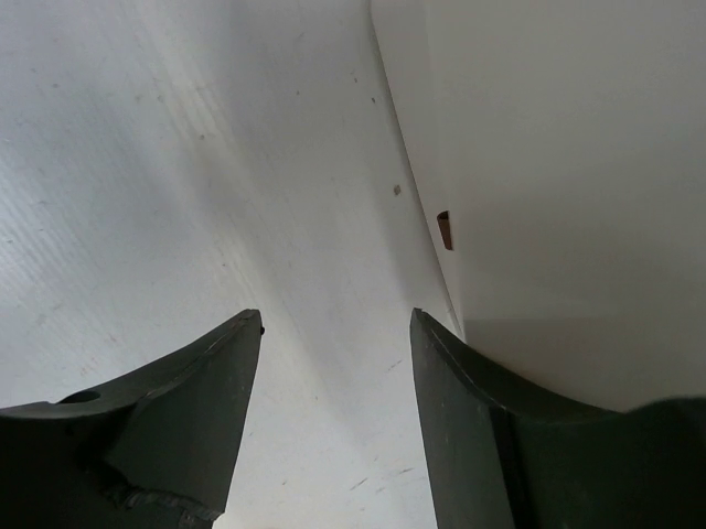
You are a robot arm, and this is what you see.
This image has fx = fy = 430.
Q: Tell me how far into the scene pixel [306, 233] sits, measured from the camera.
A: approx. 25.1 centimeters
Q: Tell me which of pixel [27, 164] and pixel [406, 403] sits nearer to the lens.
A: pixel [27, 164]
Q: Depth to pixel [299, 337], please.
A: approx. 27.1 centimeters
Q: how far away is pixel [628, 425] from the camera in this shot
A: approx. 3.9 centimeters
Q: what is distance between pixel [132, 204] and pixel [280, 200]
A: approx. 7.4 centimeters
